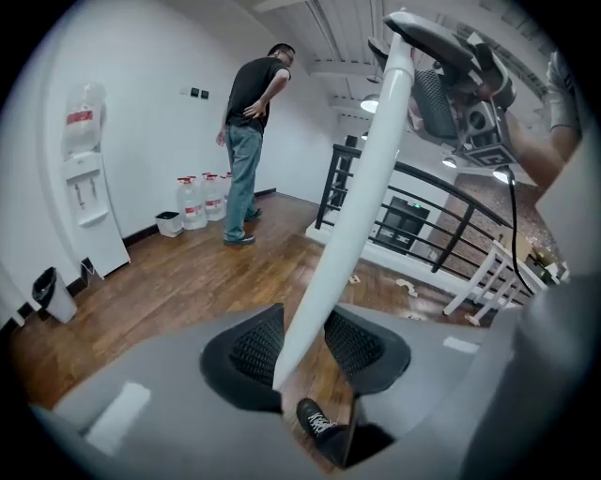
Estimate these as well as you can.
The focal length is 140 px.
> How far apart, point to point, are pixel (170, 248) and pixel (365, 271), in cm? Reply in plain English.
Straight line: 177 centimetres.
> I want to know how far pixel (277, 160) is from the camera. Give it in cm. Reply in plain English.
Pixel (277, 160) sits about 257 centimetres away.
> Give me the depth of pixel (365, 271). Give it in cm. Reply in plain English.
Around 123 centimetres.
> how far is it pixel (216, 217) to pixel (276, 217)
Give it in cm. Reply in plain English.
About 76 centimetres, straight-line.
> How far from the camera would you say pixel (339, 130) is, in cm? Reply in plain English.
Estimated at 513 centimetres.
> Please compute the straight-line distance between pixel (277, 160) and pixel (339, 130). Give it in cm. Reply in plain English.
Looks like 445 centimetres.
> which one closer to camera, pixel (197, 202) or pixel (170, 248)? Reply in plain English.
Looks like pixel (170, 248).
